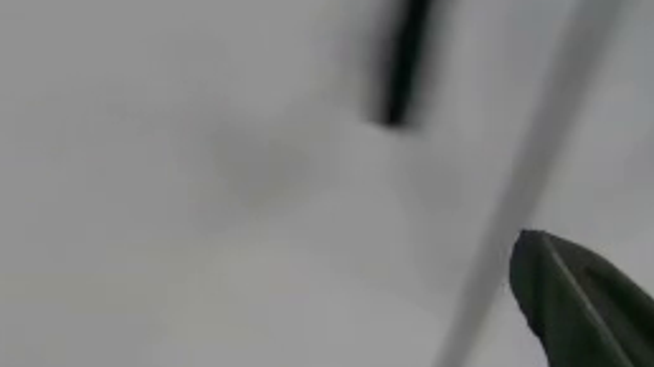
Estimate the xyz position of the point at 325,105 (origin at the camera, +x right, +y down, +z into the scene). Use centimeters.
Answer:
(-0.2, -2.4, 26.4)

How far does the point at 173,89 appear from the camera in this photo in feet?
0.851

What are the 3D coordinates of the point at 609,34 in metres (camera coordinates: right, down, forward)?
(0.073, -0.039, 0.248)

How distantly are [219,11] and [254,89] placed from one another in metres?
0.030

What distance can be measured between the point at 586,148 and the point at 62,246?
0.185 metres

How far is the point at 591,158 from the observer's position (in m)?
0.279

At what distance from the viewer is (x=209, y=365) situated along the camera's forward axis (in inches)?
14.10

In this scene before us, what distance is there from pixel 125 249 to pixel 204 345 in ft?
0.209

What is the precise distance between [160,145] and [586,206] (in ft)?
0.456

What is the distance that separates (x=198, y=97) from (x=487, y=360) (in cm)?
16.3

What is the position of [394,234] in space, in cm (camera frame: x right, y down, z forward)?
(2.2, 1.8, 30.2)

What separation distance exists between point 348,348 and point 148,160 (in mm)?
122

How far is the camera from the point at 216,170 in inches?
11.12

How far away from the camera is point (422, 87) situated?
10.18 inches

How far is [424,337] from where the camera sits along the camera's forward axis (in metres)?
0.340

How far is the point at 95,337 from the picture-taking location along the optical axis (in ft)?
1.146

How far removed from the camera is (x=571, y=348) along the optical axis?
118 mm

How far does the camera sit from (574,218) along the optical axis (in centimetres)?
29.4
